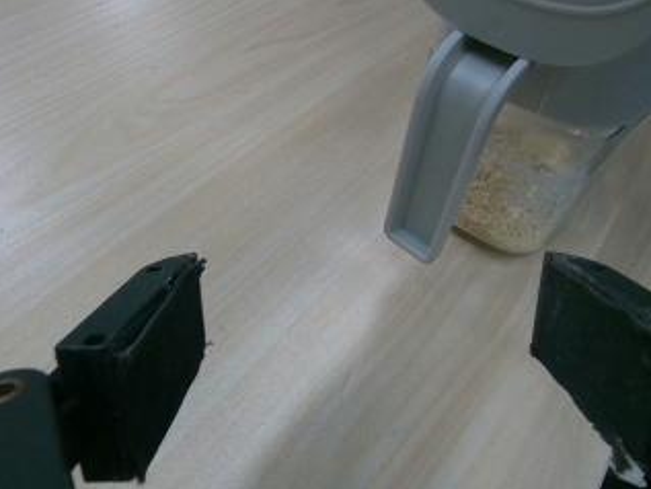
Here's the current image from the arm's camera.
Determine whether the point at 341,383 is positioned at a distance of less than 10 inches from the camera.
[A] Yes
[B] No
A

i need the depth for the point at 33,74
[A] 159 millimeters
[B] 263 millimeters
B

